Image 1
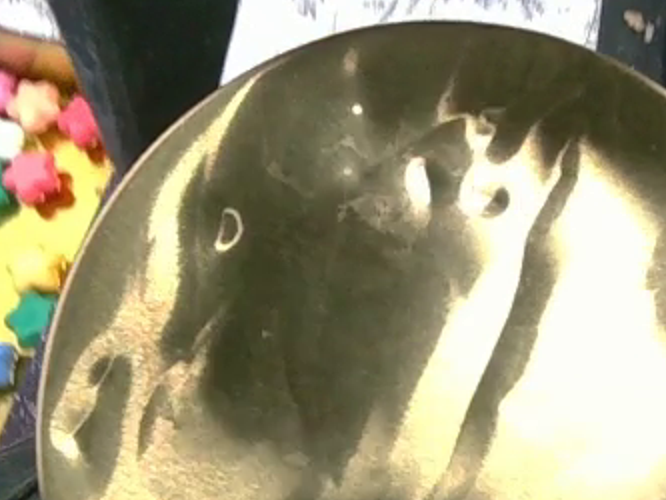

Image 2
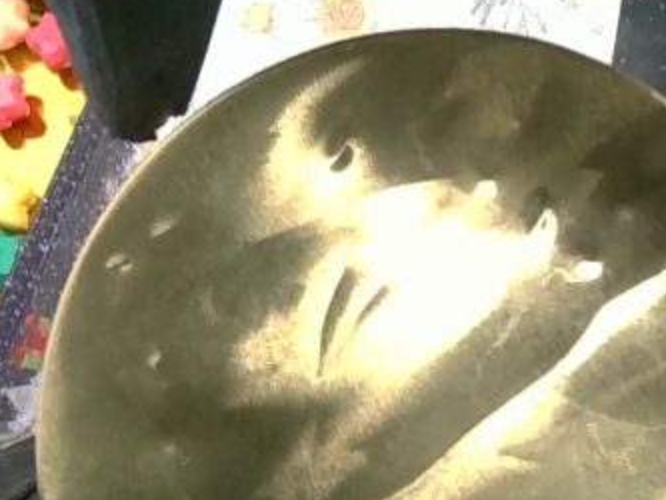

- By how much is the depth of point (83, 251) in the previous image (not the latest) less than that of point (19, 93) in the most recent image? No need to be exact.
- 10 inches
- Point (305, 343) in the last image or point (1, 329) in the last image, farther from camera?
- Point (1, 329) in the last image
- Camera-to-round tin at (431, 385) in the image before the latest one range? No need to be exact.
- Approximately 3 inches
